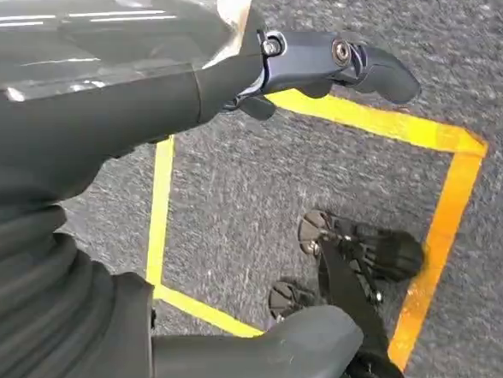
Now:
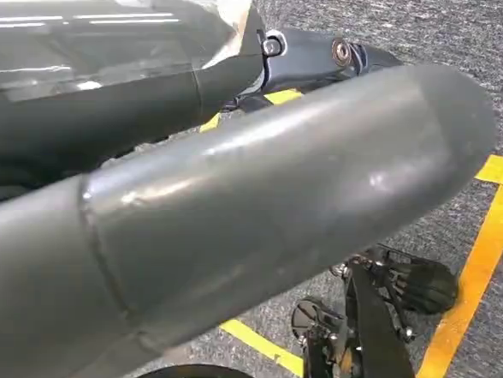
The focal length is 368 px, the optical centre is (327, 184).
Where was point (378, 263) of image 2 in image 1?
[347, 238]
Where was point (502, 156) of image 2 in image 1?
[455, 125]
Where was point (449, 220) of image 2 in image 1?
[410, 190]
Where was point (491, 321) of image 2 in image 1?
[455, 282]
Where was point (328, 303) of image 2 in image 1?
[303, 281]
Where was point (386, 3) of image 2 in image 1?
out of view
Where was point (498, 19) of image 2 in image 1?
out of view
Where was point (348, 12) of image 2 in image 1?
out of view
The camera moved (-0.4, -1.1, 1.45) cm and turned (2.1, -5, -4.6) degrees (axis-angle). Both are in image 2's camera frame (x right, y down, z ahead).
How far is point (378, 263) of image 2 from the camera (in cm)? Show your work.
Same point in image 1: (347, 238)
Lens distortion: small
Corrected for the turn = (347, 238) rotated by (-2.1, 5, 4.6) degrees = (375, 255)
Parallax in y = 255 − 263 = -8 px, too small to triangulate
Depth ≈ 56.4 cm
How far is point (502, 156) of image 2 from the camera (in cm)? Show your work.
Same point in image 1: (455, 125)
Lens distortion: small
Corrected for the turn = (455, 125) rotated by (-2.1, 5, 4.6) degrees = (495, 149)
Parallax in x = 495 − 502 = -7 px, too small to triangulate
Depth ≈ 50.3 cm
